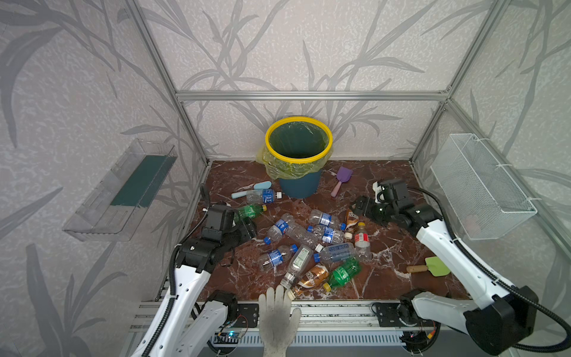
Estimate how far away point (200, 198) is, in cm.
110.2
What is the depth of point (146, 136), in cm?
81.9
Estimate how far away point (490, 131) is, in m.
0.79
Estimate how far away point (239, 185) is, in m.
1.13
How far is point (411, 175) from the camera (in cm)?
117.5
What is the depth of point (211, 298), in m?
0.65
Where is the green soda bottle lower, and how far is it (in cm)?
(341, 277), 78.2 cm
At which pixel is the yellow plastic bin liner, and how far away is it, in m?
(278, 169), 0.879 m
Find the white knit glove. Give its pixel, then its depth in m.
(275, 312), 0.755 m
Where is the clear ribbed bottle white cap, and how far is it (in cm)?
(297, 233), 88.0 cm
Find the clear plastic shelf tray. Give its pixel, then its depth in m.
(127, 193), 0.682 m
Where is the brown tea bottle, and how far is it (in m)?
(318, 275), 0.790 m
